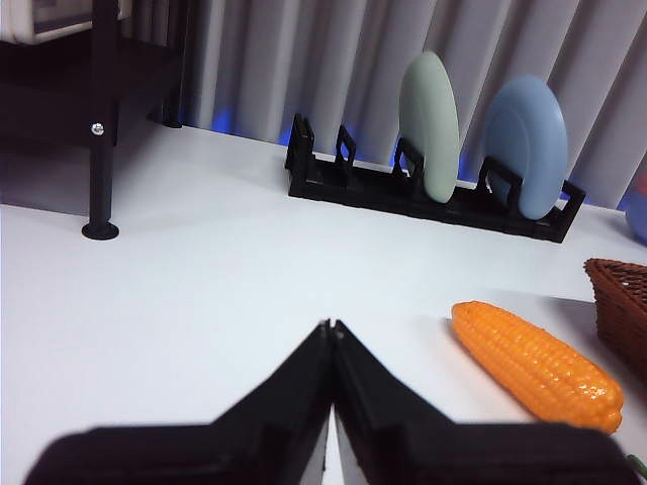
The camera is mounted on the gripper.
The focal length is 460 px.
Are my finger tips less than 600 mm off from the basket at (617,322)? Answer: Yes
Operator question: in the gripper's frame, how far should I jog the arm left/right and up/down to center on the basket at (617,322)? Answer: 253 mm to the right, 138 mm down
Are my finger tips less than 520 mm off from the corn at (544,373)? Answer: Yes
